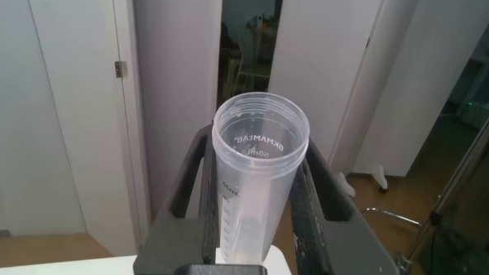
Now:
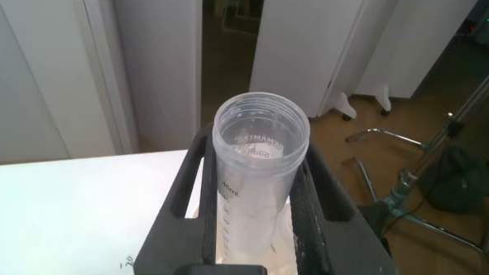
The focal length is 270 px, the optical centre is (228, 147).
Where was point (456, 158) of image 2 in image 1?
[451, 240]
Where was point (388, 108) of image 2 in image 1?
[385, 187]
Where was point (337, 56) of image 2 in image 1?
[332, 143]
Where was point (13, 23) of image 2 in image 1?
[63, 121]
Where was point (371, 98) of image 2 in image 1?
[368, 176]
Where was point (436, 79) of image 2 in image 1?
[429, 157]
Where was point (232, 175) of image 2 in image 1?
moved
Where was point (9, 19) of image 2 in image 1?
[61, 118]
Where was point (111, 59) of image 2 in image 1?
[140, 153]
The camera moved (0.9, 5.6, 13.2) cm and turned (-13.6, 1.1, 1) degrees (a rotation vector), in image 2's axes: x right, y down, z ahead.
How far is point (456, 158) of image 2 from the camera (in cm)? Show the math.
Same point in image 1: (451, 240)
Lens distortion: small
With the camera's turn undone = (451, 240) rotated by (13.6, -1.1, -1) degrees = (433, 168)
Shift in x = 433 - 456 = -23 px
Pixels from centre = 433 - 228 = 205 px
Depth = (focal length * move right - pixels from centre * move ahead) / shift = (270 * 0.9 - 205 * 13.2) / (-23) = (243 - 2706) / (-23) = -2463 / (-23) = 107.1 cm
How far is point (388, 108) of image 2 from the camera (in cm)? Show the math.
Same point in image 1: (385, 187)
Lens distortion: small
With the camera's turn undone = (385, 187) rotated by (13.6, -1.1, -1) degrees = (377, 120)
Shift in y = 120 - 108 = 12 px
Pixels from centre = 120 - 147 = -27 px
Depth = (focal length * move down - pixels from centre * move ahead) / shift = (270 * 5.6 - (-27) * 13.2) / 12 = (1512 - (-356.4)) / 12 = 1868.4 / 12 = 155.7 cm
